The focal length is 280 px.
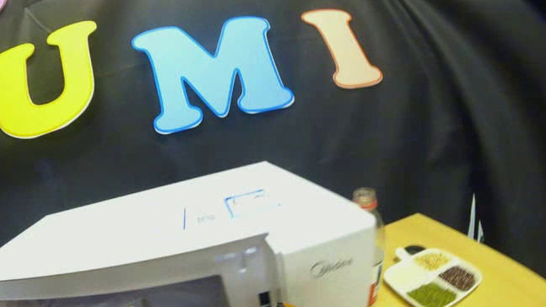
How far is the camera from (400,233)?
0.587 meters

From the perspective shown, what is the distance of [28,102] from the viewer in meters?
0.432

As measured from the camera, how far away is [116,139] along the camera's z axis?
0.520 metres

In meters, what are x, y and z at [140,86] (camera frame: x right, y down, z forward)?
(-0.285, -0.184, 0.542)

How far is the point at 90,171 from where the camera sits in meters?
0.495

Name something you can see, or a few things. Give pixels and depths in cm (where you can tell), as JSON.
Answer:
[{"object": "bottle", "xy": [366, 205]}, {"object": "white microwave", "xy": [185, 243], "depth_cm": 17.6}]

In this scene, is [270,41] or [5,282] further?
[270,41]

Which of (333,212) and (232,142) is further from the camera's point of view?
(232,142)

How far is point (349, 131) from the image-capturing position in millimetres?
697

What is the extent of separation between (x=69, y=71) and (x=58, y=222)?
0.427m

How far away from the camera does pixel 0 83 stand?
0.395 m

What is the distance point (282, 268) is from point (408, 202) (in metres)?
0.727

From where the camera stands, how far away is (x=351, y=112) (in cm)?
70.2

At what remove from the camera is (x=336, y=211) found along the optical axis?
0.211m

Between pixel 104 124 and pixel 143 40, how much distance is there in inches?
10.02

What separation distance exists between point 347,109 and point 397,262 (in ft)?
1.438

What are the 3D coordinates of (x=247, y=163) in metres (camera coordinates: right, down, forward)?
(-0.058, 0.025, 0.618)

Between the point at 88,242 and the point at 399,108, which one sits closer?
the point at 88,242
